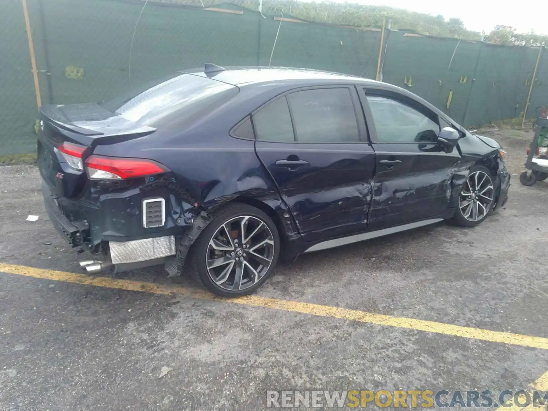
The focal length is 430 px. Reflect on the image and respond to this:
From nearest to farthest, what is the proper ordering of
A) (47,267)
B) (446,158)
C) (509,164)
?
(47,267)
(446,158)
(509,164)

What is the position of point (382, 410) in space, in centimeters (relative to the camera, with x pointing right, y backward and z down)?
(60, -240, 115)

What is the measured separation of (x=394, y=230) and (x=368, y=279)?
0.68 m

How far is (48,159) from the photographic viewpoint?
3.19 metres

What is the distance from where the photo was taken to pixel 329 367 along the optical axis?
2.68m

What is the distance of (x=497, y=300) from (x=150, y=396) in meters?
2.75

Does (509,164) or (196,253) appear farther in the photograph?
(509,164)

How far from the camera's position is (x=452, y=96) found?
1055 cm

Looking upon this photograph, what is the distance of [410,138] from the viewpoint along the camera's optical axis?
4.12 meters

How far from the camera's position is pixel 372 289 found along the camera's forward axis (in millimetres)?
3593

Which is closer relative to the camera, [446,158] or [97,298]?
[97,298]

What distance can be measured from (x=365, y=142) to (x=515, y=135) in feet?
30.1

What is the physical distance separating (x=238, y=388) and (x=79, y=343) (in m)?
1.10

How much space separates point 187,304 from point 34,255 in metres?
1.62

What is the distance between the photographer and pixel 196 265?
3134mm

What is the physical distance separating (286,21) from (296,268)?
5696 mm

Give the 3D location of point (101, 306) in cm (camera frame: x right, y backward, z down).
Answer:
(-127, -319, 75)

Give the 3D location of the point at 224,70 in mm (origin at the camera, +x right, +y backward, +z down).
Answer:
(-450, -3898, -1219)

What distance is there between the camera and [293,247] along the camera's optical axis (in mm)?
3575

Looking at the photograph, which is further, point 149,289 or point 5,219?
point 5,219

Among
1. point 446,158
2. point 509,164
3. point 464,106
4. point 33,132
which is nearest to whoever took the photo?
point 446,158

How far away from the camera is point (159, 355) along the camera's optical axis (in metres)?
2.72

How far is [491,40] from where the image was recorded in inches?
494
